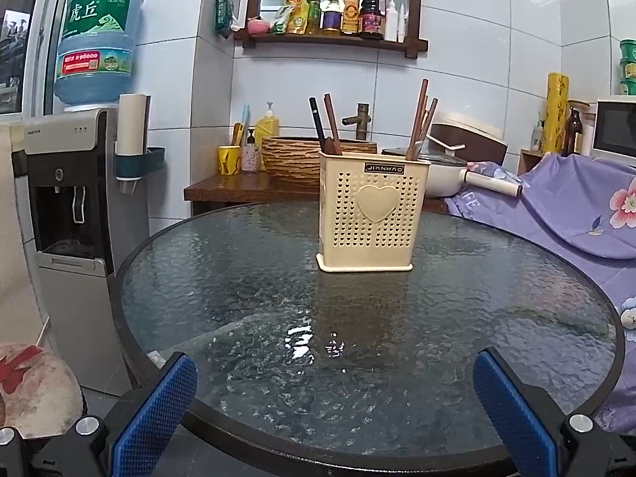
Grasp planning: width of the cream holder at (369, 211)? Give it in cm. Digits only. 13.6
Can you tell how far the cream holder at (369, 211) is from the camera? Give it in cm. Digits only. 44.5
